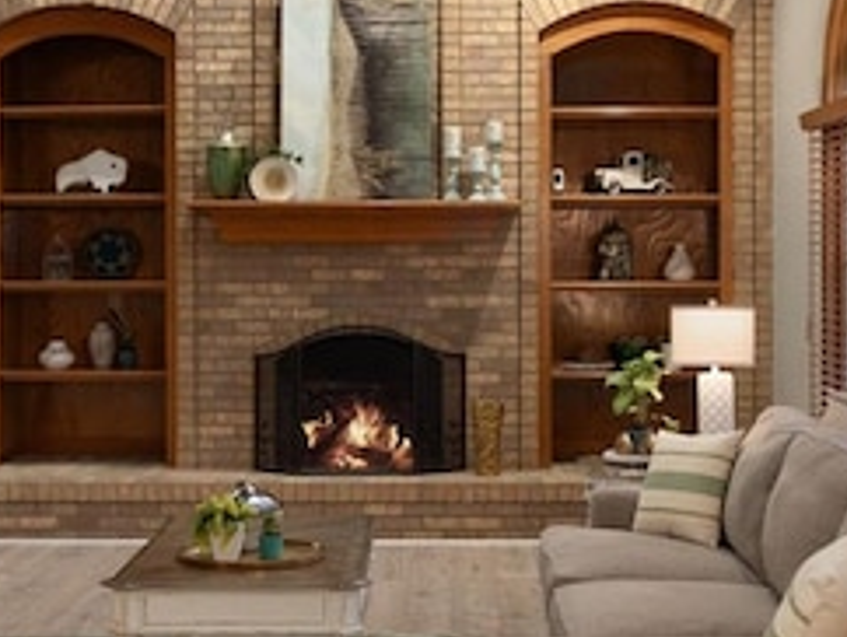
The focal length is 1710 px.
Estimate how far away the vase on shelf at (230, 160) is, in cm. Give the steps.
Opposite edges: (229, 129), (226, 199)
True size ≈ 34.6 cm
Apparent size = sqrt((229 - 226)^2 + (199 - 129)^2) = 70 px
Depth = focal length * true size / apparent size = 1710 * 34.6 / 70 = 845.2 cm
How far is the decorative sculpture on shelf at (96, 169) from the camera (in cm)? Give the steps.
Opposite edges: (56, 171), (129, 172)
True size ≈ 38.7 cm
Apparent size = sqrt((129 - 56)^2 + (172 - 171)^2) = 73 px
Depth = focal length * true size / apparent size = 1710 * 38.7 / 73 = 906.5 cm
